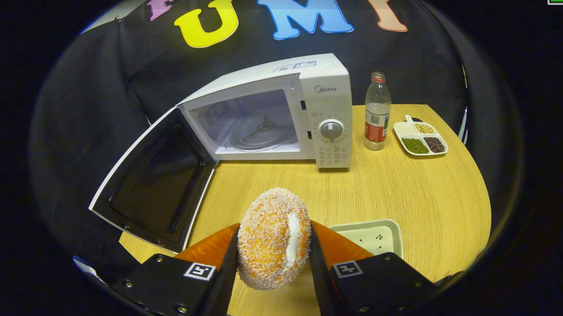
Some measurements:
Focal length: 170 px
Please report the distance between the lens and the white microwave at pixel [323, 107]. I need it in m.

0.25 m

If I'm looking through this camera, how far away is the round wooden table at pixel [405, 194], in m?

0.26 m

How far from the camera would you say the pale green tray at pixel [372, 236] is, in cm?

22 cm

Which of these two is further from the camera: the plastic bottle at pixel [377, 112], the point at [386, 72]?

the point at [386, 72]

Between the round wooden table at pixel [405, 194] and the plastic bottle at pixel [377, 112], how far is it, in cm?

20 cm

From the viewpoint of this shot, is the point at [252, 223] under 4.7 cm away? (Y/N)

N

